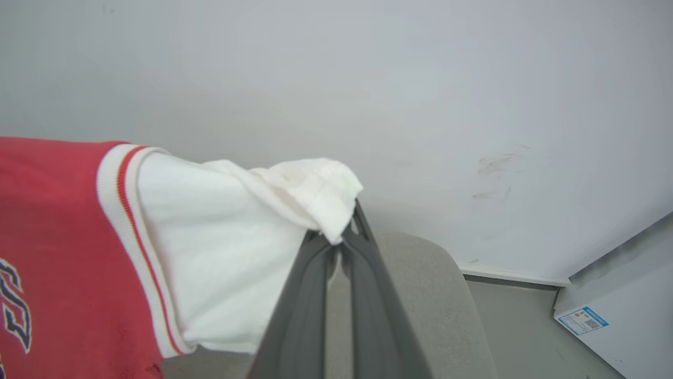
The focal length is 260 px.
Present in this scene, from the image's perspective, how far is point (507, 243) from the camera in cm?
70.4

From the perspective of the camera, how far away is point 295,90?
44.7cm

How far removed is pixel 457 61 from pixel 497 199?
1.150ft

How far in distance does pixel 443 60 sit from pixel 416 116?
0.326 feet

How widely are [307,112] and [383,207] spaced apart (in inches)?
11.45

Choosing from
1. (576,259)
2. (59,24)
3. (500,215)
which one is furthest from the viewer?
(576,259)

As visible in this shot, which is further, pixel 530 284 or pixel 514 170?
pixel 530 284

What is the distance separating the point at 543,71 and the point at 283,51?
1.424 feet

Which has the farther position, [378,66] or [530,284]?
[530,284]

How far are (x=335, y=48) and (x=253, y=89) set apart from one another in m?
0.157

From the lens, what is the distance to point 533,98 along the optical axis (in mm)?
445

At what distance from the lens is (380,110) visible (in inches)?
18.41

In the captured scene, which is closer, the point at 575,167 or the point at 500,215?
the point at 575,167

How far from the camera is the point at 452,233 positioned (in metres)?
0.678

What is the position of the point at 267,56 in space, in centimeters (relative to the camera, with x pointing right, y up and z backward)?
(-10.9, 21.0, -41.2)

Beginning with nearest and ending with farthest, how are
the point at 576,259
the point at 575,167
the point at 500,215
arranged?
the point at 575,167
the point at 500,215
the point at 576,259

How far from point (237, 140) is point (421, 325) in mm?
457

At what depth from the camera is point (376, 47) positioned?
0.400m

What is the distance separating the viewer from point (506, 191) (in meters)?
0.584

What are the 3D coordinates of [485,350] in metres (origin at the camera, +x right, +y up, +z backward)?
(0.220, -0.240, -0.365)

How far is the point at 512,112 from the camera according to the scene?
46.4cm

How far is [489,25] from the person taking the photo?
0.376m

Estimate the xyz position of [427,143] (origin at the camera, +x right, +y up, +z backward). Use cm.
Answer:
(18.3, 8.6, -50.9)
